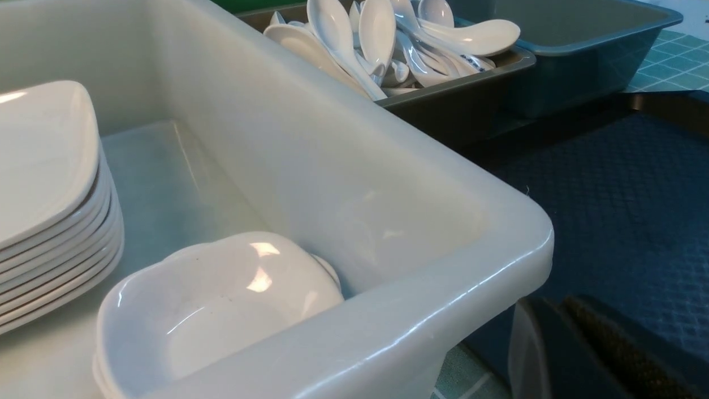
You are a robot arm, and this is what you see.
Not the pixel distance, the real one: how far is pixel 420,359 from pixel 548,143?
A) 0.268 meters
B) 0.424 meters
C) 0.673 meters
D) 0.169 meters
B)
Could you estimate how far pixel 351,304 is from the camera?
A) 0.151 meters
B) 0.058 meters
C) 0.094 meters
A)
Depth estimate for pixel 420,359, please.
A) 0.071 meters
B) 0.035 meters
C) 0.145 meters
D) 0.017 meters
C)
